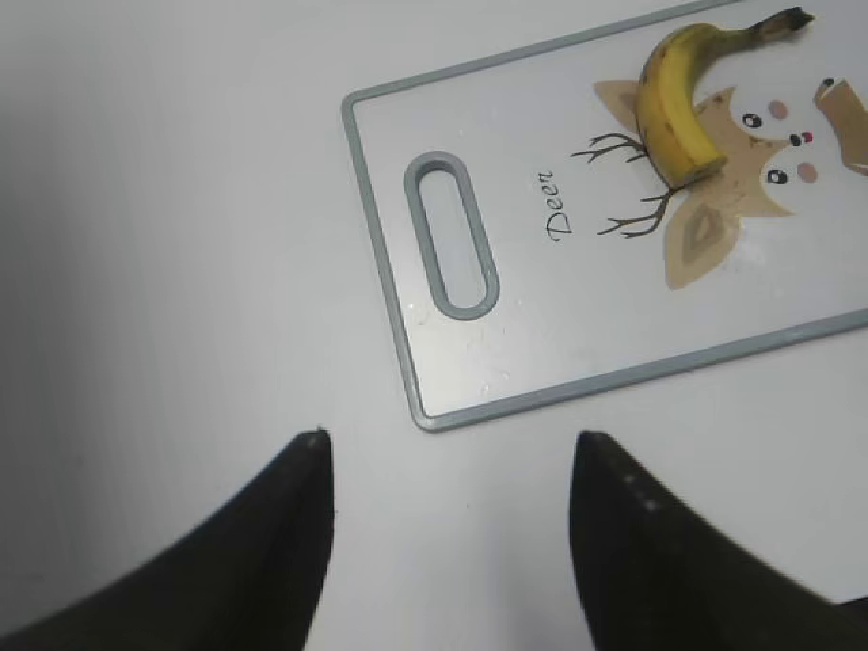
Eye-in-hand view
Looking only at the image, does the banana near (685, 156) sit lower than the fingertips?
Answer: no
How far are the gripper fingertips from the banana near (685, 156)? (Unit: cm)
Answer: 31 centimeters
